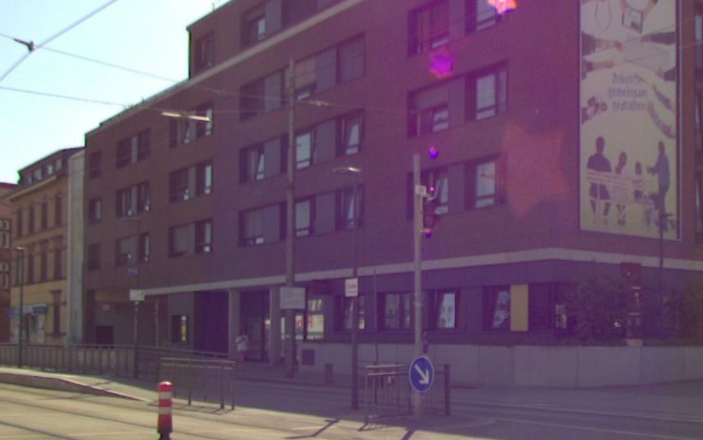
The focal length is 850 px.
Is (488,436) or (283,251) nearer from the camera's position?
(488,436)

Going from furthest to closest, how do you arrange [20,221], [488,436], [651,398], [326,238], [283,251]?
1. [20,221]
2. [283,251]
3. [326,238]
4. [651,398]
5. [488,436]

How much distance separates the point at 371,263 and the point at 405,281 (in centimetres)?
205

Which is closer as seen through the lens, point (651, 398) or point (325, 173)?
point (651, 398)

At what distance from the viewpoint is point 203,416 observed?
1671cm

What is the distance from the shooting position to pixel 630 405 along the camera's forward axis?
63.1 feet

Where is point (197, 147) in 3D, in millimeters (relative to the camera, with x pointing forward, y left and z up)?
(44911, 7845, 3520)

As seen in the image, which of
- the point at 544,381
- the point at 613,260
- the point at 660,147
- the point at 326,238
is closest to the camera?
the point at 544,381

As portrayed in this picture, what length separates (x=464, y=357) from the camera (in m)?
26.2

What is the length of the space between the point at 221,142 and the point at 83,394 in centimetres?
2183

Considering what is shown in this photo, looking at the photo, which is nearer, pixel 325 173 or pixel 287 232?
pixel 287 232

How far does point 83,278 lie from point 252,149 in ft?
71.9

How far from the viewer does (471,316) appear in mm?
27838

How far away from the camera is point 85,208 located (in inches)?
2264

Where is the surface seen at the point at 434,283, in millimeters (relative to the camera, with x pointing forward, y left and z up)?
(29490, -2901, -2169)

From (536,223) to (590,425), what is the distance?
12033 millimetres

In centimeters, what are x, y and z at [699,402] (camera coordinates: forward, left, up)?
(1921, -819, -414)

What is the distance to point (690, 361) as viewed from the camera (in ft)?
82.2

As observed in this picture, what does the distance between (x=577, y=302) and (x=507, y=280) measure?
10.0 feet

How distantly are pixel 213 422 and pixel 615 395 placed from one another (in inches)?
449

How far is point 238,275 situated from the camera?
4053 cm

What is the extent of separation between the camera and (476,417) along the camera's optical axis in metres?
15.7

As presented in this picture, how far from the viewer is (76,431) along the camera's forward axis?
14.0 meters
